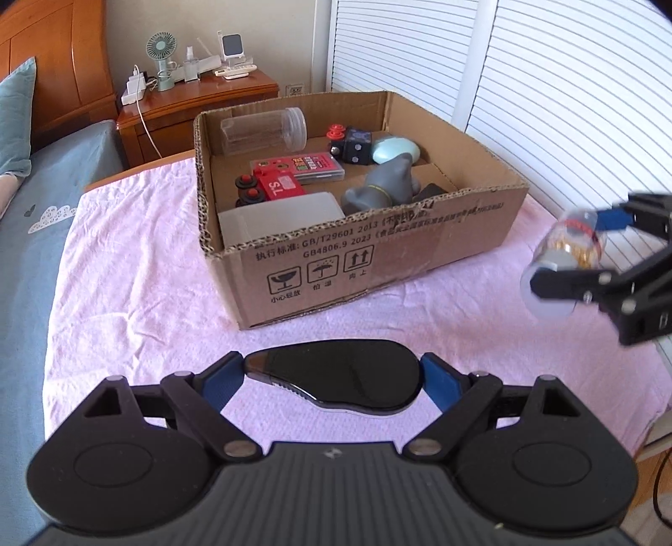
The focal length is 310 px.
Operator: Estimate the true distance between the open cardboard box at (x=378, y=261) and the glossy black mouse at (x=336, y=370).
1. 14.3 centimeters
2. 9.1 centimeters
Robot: 2
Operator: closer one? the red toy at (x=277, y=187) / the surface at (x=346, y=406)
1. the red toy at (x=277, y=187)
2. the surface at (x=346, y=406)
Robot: 2
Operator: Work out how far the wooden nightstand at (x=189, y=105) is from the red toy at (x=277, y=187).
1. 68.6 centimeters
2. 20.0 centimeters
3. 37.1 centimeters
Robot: 1
